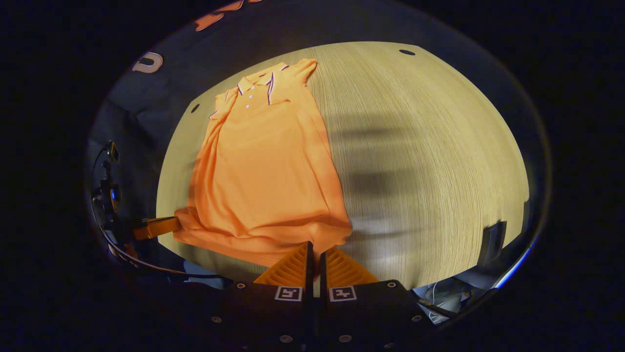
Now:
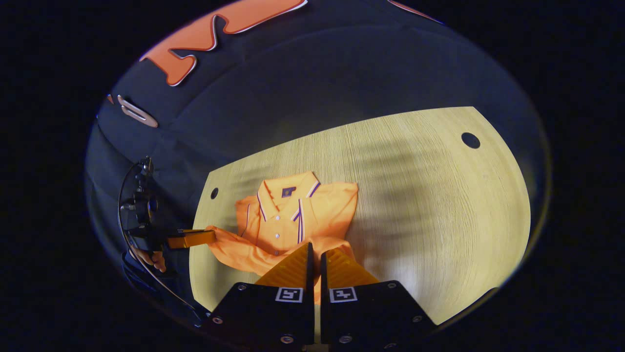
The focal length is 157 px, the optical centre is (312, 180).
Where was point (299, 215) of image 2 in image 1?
[268, 84]
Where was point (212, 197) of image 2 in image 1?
[191, 116]
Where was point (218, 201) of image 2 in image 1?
[197, 113]
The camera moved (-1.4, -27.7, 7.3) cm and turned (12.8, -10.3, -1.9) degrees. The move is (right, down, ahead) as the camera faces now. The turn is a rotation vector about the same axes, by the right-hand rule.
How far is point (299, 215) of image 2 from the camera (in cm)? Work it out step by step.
Same point in image 1: (268, 84)
Lens distortion: too large to triangulate
Depth ≈ 30.7 cm
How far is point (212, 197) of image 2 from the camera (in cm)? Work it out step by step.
Same point in image 1: (191, 116)
Lens distortion: too large to triangulate
Depth ≈ 51.8 cm
